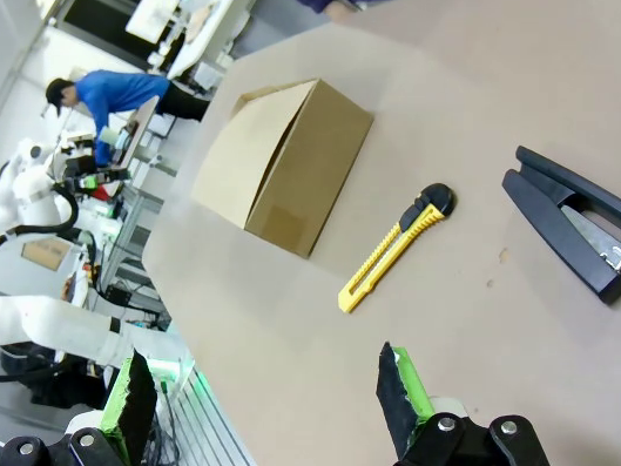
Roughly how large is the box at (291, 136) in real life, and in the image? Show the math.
Real size: about 18.2 cm
Opposite edges: (245, 229), (320, 80)
Size in the image = sqrt((320 - 245)^2 + (229 - 80)^2) = 167 px
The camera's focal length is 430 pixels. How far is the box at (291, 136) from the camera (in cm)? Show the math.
Distance from the camera = focal length * real size / size in the image = 430 * 18.2 / 167 = 46.9 cm
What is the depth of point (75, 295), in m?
2.457
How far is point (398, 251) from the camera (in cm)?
35.9
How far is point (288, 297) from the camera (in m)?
0.494
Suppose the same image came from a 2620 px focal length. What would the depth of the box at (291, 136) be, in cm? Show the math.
Distance from the camera = focal length * real size / size in the image = 2620 * 18.2 / 167 = 285.5 cm
